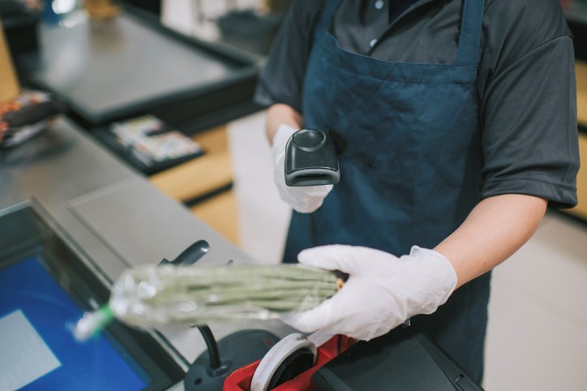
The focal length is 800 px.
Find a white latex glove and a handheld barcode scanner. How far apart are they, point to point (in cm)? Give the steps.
White latex glove: pixel (376, 289), depth ≈ 85.1 cm
Handheld barcode scanner: pixel (310, 159), depth ≈ 97.9 cm
Offset across the image ≈ 15.9 cm
Depth offset = 97.9 − 85.1 = 12.8 cm
Straight-line distance = √(offset across the image² + depth offset²) = √(15.9² + 12.8²) = 20.4 cm
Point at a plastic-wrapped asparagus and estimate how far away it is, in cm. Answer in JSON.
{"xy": [208, 294], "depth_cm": 74.2}
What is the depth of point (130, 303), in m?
0.726
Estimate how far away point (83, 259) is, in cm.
118.8
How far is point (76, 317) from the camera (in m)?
1.101
